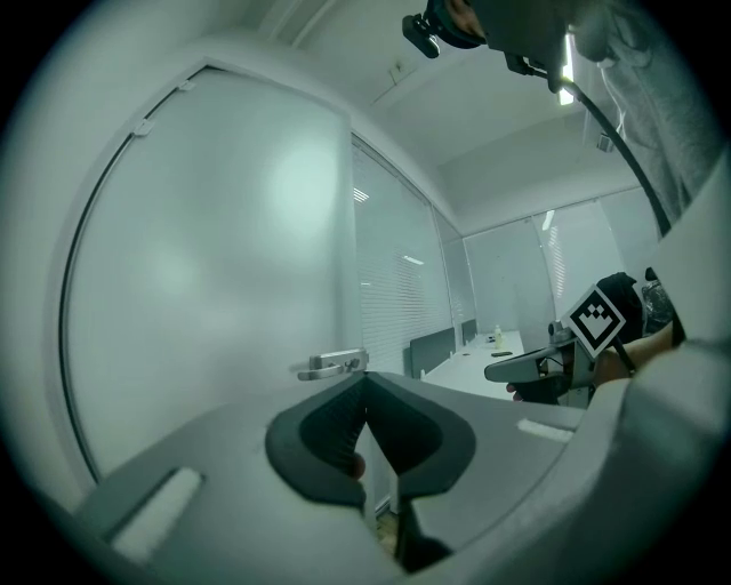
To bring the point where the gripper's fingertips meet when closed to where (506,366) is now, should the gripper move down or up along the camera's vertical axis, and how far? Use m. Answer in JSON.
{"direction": "down", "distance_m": 0.052}

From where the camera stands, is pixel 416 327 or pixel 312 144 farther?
pixel 416 327

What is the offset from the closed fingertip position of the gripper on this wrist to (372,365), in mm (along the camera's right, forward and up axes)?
(22, 599, -283)

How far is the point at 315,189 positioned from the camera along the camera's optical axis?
0.66 metres

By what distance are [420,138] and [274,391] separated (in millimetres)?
3121

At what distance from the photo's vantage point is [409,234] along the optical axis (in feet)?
3.82

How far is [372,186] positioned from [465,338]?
5.376 ft

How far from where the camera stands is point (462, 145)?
208.8 cm

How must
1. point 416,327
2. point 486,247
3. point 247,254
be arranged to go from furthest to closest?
1. point 486,247
2. point 416,327
3. point 247,254

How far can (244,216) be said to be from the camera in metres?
0.45

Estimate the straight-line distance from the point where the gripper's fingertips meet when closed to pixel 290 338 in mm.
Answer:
464

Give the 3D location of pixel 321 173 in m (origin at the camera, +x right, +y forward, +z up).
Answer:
(-0.206, 0.692, 0.531)

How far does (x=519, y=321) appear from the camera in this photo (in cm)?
181.8

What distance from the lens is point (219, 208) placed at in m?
0.39

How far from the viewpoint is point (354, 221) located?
78.9 centimetres

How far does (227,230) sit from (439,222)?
1865 mm

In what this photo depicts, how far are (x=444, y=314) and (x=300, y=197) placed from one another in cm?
132.2

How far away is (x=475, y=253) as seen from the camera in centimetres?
231.6

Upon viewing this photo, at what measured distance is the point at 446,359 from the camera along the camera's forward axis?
1.15 meters

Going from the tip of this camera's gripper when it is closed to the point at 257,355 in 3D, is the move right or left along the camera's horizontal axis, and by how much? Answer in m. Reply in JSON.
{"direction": "left", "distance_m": 0.312}

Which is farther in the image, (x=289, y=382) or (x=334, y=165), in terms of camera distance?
(x=334, y=165)

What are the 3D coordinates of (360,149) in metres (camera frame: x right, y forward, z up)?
(-0.039, 0.976, 0.943)

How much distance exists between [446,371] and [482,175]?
2.97m

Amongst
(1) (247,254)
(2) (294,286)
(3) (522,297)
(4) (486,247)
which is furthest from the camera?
(4) (486,247)

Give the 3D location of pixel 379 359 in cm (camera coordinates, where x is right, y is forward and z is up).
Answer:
(6.2, 74.5, -32.6)

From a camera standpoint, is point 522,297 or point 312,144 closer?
point 312,144

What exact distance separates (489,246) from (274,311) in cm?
277.8
